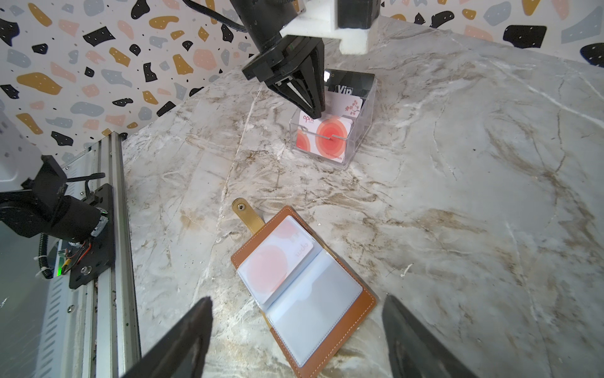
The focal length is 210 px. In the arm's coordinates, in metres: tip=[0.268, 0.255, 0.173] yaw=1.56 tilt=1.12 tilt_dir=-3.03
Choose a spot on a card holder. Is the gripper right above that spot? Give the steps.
Card holder: pixel (319, 303)
Spot straight below the gripper: (332, 333)
Offset right in the picture ~ -0.011 m
Offset up in the picture ~ 0.026 m
Picture right, in the arm's axes = (cos(yaw), sin(yaw)) = (cos(1.56), sin(1.56)) = (0.011, 1.000)
Picture up, in the arm's axes = (-sin(yaw), cos(yaw)) = (-1.000, 0.011)
Move = offset right * picture right + offset up * picture up = -0.011 * (0.011, 1.000) + 0.026 * (-1.000, 0.011) = (-0.026, -0.011) m
Target = tip + move = (0.268, 0.255) + (-0.026, -0.011) = (0.242, 0.244) m
Distance to move = sqrt((-0.026)**2 + (-0.011)**2) = 0.028 m
Lined up (within 0.02 m)? 0.028 >= 0.02, so no
